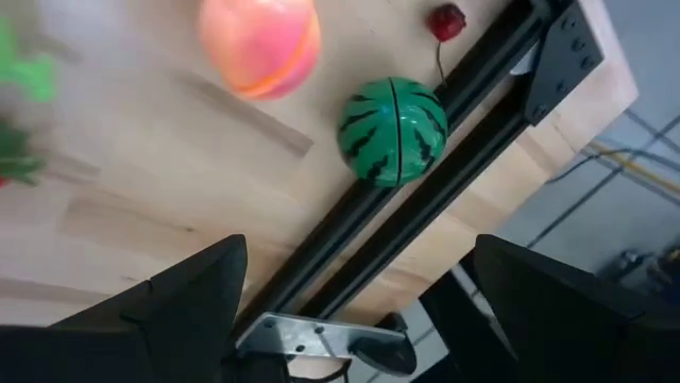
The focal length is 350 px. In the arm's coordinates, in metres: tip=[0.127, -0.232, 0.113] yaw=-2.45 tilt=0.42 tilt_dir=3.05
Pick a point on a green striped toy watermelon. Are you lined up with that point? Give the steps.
Green striped toy watermelon: at (393, 133)
Going straight down, the gripper lands at: (294, 100)
Gap right in the picture ~ 0.039 m
Gap up in the picture ~ -0.001 m
Picture right, in the arm's axes = (cos(yaw), sin(yaw)) = (cos(-2.45), sin(-2.45)) = (-0.770, -0.638)
Picture up, in the arm's axes = (-sin(yaw), cos(yaw)) = (0.638, -0.770)
Move = gap right * picture right + gap up * picture up = 0.039 * (-0.770, -0.638) + (-0.001) * (0.638, -0.770) = (-0.031, -0.024) m
New position = tip + move = (0.127, -0.232) + (-0.031, -0.024) = (0.096, -0.256) m
Distance to move = sqrt((-0.031)**2 + (-0.024)**2) = 0.039 m
Lined up (within 0.02 m)? 0.039 >= 0.02, so no
